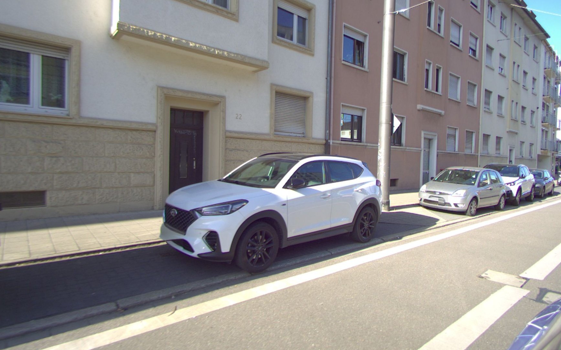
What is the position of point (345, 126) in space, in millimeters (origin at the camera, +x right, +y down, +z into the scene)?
(2794, -1991, 13688)

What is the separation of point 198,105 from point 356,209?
536cm

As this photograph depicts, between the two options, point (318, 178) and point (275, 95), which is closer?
point (318, 178)

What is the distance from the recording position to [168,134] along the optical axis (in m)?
8.46

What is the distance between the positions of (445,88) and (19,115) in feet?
62.3

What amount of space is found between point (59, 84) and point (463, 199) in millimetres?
11130

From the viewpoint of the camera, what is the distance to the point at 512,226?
26.7 feet

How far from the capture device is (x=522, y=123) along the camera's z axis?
92.5ft

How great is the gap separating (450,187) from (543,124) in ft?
105

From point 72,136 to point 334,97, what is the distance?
879 cm

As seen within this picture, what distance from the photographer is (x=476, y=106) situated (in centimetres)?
2142

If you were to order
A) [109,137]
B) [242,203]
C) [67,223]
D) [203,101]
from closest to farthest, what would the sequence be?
[242,203], [67,223], [109,137], [203,101]

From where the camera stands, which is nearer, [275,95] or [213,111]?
[213,111]

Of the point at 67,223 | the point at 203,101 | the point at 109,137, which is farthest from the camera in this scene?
the point at 203,101

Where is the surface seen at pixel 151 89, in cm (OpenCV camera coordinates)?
(-324, -206, 799)

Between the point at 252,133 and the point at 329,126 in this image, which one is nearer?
the point at 252,133

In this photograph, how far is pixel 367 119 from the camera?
13.8 metres

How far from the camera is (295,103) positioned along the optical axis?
11289 millimetres

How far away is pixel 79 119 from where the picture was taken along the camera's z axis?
22.9 feet

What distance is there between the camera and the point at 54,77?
7.27m

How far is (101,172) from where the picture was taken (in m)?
7.41

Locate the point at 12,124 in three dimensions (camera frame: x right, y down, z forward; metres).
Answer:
(-5.30, -0.96, 6.32)

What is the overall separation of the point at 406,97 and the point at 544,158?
113 ft
